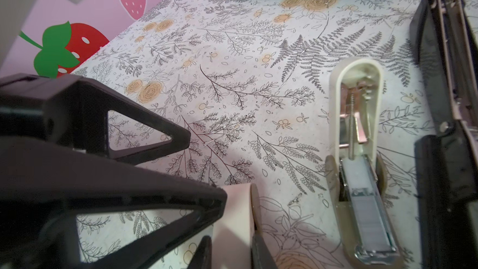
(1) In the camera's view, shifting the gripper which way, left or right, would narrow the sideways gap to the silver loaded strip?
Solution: Right.
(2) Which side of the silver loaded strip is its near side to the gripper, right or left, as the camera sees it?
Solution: Left.
